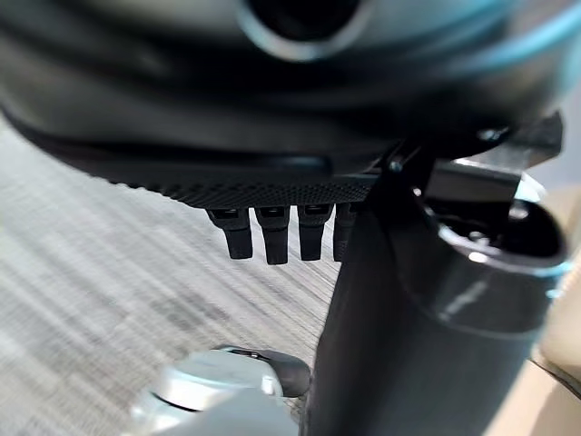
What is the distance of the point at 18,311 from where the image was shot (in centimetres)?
51.0

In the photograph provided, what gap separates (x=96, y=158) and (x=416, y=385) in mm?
93

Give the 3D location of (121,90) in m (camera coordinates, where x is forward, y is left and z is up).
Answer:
(0.050, 0.033, 0.025)

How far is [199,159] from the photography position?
0.062m

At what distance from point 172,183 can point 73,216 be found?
0.662 m

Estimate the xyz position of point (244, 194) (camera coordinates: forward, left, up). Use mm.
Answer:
(83, 18, 10)

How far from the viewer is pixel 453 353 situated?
0.205 feet

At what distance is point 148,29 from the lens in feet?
0.139

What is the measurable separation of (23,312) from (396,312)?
71.9 cm

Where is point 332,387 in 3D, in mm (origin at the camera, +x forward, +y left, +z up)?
(92, -10, -53)

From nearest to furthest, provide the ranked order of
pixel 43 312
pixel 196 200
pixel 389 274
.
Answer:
pixel 389 274 → pixel 196 200 → pixel 43 312

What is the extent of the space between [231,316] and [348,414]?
1.725 feet

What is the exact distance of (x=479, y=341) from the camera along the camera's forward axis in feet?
0.196

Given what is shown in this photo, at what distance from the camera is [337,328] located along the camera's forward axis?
8.8 cm

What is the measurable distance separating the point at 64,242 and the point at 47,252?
0.034 meters

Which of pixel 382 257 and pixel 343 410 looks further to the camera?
pixel 343 410

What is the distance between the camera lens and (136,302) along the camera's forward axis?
54.2 centimetres

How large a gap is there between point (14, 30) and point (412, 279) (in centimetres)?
8.5

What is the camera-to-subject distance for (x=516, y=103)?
55 mm

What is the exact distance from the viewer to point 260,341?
22.35 inches

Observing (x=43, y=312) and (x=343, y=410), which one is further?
(x=43, y=312)

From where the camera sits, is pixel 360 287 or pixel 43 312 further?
pixel 43 312

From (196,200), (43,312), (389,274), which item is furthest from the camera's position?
(43,312)
